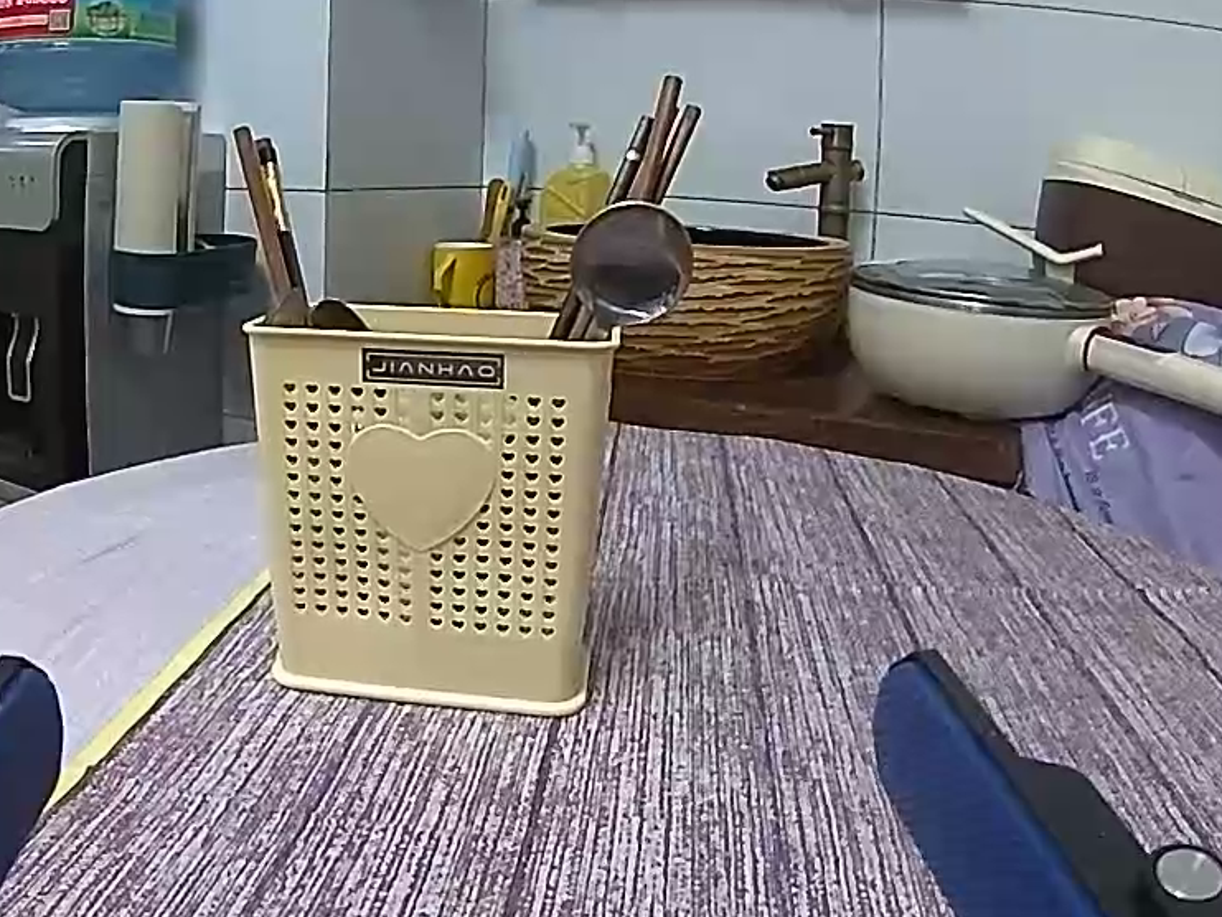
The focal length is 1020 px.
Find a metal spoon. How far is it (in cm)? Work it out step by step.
Pixel: (634, 258)
Opposite edges: (618, 327), (643, 202)
Apparent size = sqrt((643 - 618)^2 + (327 - 202)^2) = 127 px
True size: about 4.9 cm
Depth = focal length * true size / apparent size = 1020 * 4.9 / 127 = 39.4 cm
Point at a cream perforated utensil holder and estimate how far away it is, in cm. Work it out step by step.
Pixel: (432, 451)
Opposite edges: (264, 490), (598, 517)
Apparent size = sqrt((598 - 264)^2 + (517 - 490)^2) = 335 px
True size: about 13.1 cm
Depth = focal length * true size / apparent size = 1020 * 13.1 / 335 = 39.9 cm
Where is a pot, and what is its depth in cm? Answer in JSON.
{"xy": [955, 338], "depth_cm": 84.8}
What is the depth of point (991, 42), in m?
1.168
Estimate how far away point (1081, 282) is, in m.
0.912
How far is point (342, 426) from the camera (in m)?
0.386
